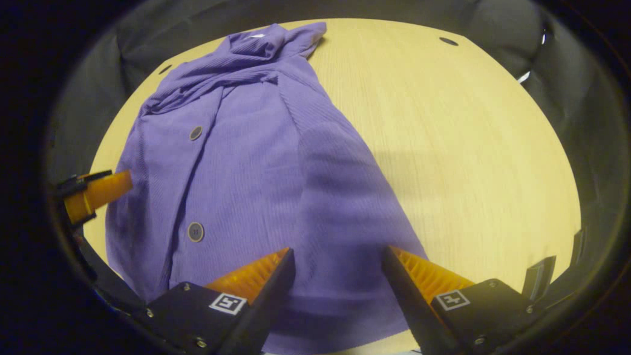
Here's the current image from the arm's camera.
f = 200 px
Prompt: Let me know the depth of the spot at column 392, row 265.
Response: About 10.9 centimeters.

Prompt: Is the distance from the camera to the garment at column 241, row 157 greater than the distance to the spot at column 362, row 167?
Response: Yes.

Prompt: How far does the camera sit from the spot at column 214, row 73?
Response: About 22.8 centimeters.

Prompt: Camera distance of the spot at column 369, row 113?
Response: About 20.1 centimeters.

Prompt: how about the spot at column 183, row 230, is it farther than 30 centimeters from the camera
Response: No.

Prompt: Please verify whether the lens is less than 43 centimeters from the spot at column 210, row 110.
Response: Yes.

